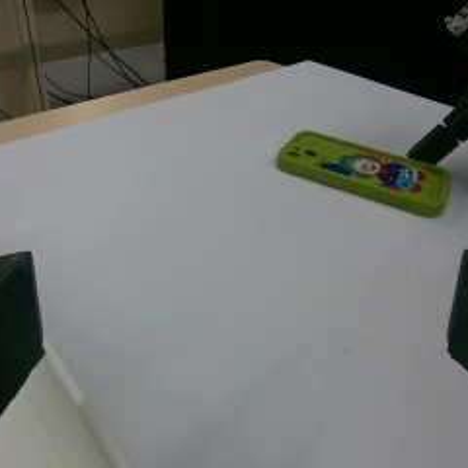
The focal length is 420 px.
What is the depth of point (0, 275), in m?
0.08
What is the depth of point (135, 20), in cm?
178.0
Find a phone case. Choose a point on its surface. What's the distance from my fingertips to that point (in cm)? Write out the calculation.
Where the fingertips would meet: pixel (245, 262), depth ≈ 11.4 cm
Phone case: pixel (375, 174), depth ≈ 38.5 cm
Ahead = object depth - fingertip depth = 38.5 - 11.4 = 27.1 cm
Right of the fingertips ≈ 14.2 cm
Down from the fingertips ≈ -6.2 cm
Distance = sqrt(ahead^2 + right^2 + down^2) = sqrt(27.1^2 + 14.2^2 + (-6.2)^2) = 31.2 cm
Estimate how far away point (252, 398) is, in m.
0.22
